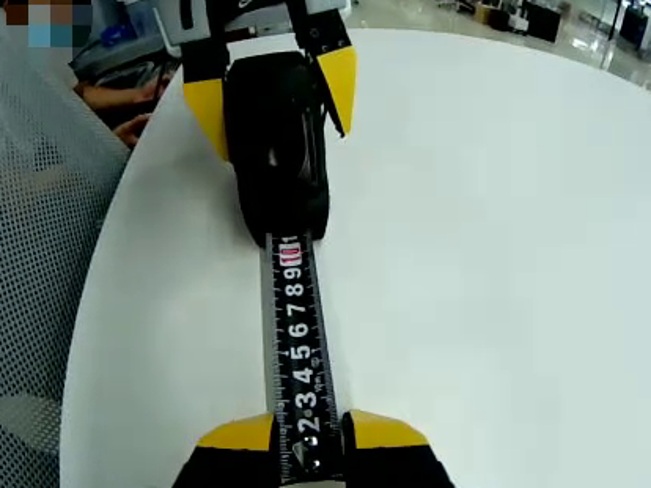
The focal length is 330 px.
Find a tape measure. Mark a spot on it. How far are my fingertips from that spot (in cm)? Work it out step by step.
Where the fingertips would meet: pixel (323, 411), depth ≈ 12.5 cm
Tape measure: pixel (307, 416), depth ≈ 10.8 cm
Ahead = object depth - fingertip depth = 10.8 - 12.5 = -1.7 cm
Right of the fingertips ≈ -0.6 cm
Down from the fingertips ≈ -0.6 cm
Straight-line distance = √(ahead² + right² + down²) = √((-1.7)² + (-0.6)² + (-0.6)²) = 1.9 cm
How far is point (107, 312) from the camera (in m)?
0.16
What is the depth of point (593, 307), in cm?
14.1
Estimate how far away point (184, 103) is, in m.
0.29
